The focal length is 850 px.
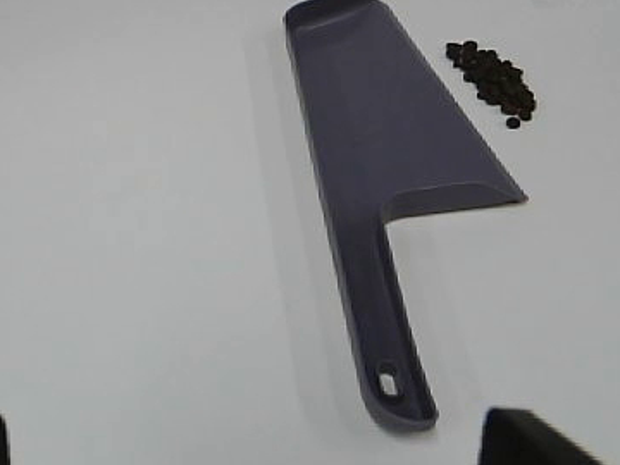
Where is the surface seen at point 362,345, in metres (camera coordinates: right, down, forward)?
(0.027, 0.058, 0.435)

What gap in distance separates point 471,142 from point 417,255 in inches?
3.81

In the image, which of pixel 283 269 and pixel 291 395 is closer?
pixel 291 395

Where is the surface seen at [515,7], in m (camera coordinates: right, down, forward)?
(0.150, -0.164, 0.644)

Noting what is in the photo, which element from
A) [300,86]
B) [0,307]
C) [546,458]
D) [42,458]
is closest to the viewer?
[546,458]

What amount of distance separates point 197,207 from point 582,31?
308 mm

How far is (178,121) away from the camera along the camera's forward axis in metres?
0.56

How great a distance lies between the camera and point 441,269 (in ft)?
1.56

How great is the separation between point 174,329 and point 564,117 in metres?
0.29

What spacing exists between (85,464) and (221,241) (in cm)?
15.2

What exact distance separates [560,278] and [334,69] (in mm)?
216

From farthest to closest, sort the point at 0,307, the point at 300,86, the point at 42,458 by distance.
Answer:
1. the point at 300,86
2. the point at 0,307
3. the point at 42,458

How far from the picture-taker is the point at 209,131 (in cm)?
55.5

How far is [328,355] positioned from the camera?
43.7 centimetres

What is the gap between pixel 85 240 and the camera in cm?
49.2

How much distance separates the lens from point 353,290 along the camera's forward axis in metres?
0.46

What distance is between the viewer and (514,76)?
0.59m

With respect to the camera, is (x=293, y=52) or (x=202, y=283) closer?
(x=202, y=283)

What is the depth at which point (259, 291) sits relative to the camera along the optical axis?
0.47m

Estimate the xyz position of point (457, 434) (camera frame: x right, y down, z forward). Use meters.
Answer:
(0.069, 0.095, 0.407)

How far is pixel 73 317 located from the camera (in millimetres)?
453

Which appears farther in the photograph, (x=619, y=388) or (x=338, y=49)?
(x=338, y=49)

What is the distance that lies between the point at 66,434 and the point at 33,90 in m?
0.28
